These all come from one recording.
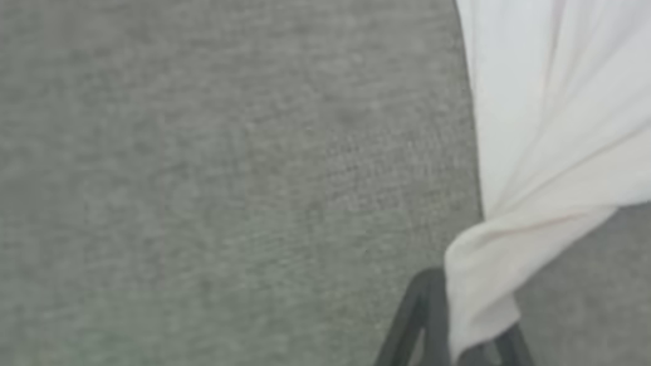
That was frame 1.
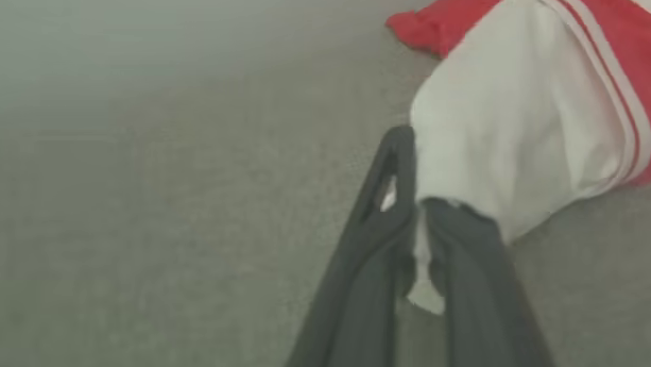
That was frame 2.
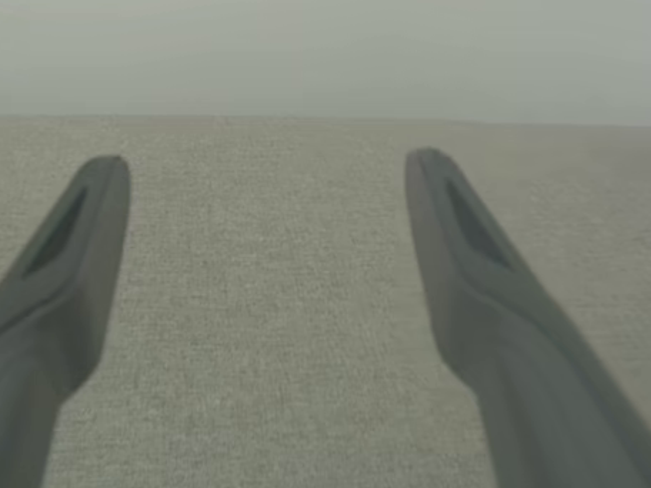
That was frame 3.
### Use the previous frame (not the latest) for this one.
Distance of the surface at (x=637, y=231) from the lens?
Roughly 6.5 in.

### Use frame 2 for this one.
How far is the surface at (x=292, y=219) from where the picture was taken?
Roughly 8.0 in.

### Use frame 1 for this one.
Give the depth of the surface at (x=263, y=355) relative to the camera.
Roughly 4.5 in.

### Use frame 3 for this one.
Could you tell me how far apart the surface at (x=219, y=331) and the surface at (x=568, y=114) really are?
Roughly 22.3 in.

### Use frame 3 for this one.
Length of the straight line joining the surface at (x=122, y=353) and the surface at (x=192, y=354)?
Roughly 1.1 in.

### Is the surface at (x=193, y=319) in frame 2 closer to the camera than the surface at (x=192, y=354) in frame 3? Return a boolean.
True

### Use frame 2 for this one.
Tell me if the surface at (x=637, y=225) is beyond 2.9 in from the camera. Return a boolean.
True

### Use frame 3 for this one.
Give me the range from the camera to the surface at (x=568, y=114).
Roughly 29.5 in.

